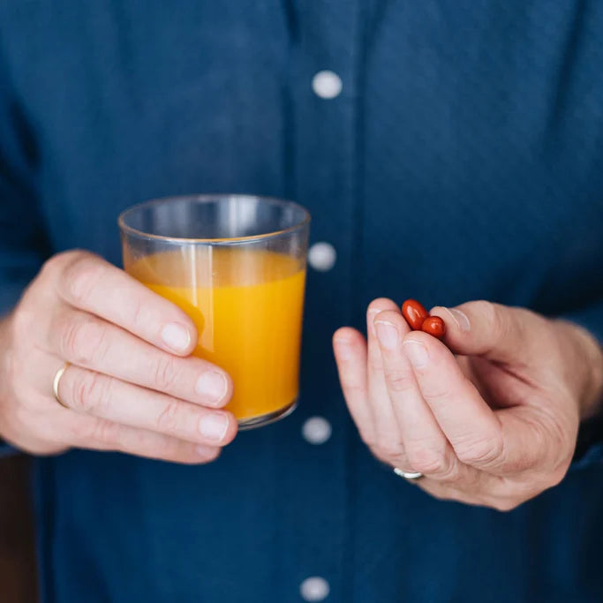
How long is the glass rim, as best you can tell? Use a full sentence. Answer: The longest side of the glass rim is approximately 8.2 centimeters.
Before I go further, how long is the clear glass tumbler? Use a full sentence. Answer: The actual length of the clear glass tumbler is close to 10.1 centimeters.
How far is the glass rim from me, looking through this camera? Use a full sentence. Answer: Along the camera's viewing axis, the glass rim is 48.0 centimeters out.
From this vantage point, how far off is the clear glass tumbler? Use a full sentence. Answer: In this image, the depth of the clear glass tumbler is roughly 42.8 centimeters.
